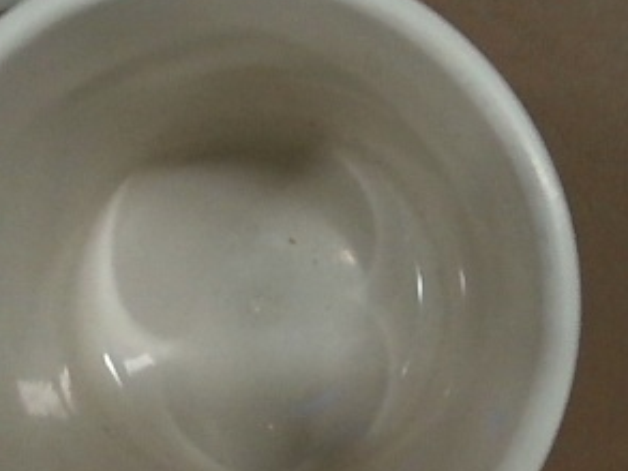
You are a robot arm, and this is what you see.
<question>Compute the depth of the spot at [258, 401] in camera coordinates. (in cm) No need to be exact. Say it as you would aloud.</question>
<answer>Eighteen centimetres</answer>
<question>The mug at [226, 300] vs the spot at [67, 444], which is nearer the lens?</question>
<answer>The spot at [67, 444]</answer>
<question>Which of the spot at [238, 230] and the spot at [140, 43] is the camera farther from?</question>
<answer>The spot at [238, 230]</answer>
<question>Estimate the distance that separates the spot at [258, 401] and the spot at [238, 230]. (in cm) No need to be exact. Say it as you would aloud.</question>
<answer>Four centimetres</answer>
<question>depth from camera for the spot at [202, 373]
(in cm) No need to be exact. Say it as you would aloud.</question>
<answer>Eighteen centimetres</answer>
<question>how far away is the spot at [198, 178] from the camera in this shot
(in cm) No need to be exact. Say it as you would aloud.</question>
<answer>Nineteen centimetres</answer>
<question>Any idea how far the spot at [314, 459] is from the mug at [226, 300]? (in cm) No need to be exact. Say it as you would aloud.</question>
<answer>Four centimetres</answer>
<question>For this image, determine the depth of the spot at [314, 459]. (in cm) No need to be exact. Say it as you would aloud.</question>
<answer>Eighteen centimetres</answer>
